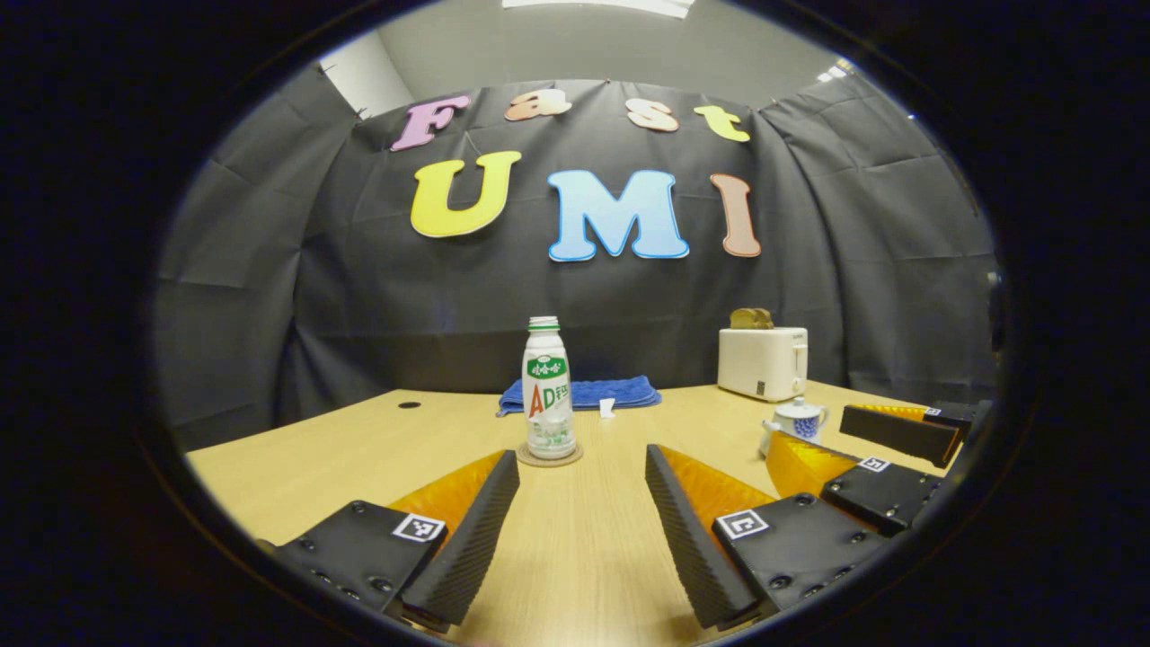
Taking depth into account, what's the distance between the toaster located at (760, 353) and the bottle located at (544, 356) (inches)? I get 17.6 in.
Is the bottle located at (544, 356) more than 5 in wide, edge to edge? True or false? False
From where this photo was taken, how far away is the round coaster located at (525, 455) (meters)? It's about 0.383 m away.
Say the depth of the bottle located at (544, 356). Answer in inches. About 14.1 in.
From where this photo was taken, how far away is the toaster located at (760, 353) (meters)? About 0.505 m from the camera.
